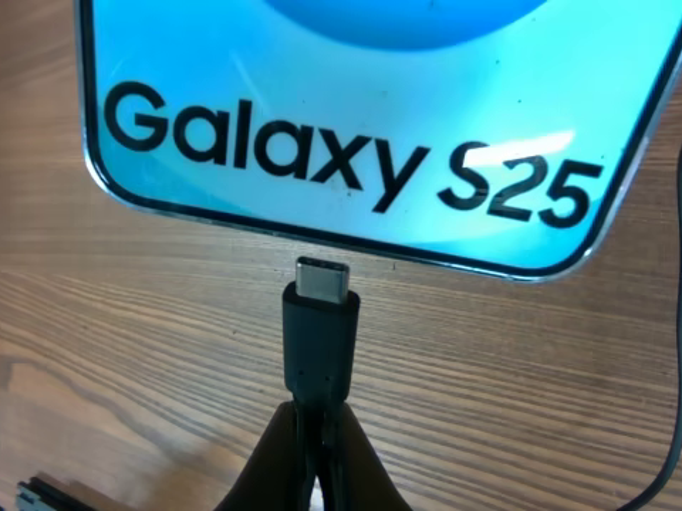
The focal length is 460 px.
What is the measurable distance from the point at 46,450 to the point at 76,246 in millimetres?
235

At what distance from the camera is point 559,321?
0.28m

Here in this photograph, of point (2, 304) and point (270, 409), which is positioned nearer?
point (270, 409)

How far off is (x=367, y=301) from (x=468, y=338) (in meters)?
0.07

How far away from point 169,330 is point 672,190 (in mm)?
390

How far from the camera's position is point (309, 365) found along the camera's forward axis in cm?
8.4

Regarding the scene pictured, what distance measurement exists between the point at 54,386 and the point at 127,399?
119mm

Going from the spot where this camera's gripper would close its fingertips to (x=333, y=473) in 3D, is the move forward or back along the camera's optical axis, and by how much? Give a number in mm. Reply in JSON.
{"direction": "back", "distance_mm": 29}

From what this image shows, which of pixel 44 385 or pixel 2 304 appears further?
pixel 2 304

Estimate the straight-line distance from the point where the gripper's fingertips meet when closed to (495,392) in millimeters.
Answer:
232

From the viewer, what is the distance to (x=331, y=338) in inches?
3.19

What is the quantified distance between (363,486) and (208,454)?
1.259 ft

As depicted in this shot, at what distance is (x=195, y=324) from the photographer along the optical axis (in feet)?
1.33

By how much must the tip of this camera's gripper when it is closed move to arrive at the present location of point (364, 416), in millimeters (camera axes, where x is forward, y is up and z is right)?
(239, -82, 22)

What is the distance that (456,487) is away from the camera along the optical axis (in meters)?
0.30

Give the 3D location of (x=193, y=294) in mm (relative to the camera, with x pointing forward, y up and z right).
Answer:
(408, -35, -133)

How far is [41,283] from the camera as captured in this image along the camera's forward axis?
510 millimetres

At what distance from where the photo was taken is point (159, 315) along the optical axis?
426mm

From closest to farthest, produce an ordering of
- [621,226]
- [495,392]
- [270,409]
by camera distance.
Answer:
1. [621,226]
2. [495,392]
3. [270,409]

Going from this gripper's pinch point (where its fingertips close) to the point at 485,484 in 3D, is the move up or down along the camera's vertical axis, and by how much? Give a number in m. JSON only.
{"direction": "down", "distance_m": 0.111}

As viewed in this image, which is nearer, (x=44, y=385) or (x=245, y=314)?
(x=245, y=314)

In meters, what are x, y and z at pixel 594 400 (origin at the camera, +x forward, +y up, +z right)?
(0.273, -0.084, 0.146)

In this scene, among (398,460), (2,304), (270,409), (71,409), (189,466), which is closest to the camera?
(398,460)

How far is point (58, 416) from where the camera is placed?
0.49m

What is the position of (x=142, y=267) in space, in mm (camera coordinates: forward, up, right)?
(438, -12, -193)

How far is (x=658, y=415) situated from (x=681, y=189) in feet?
0.41

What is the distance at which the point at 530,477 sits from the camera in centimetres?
28.6
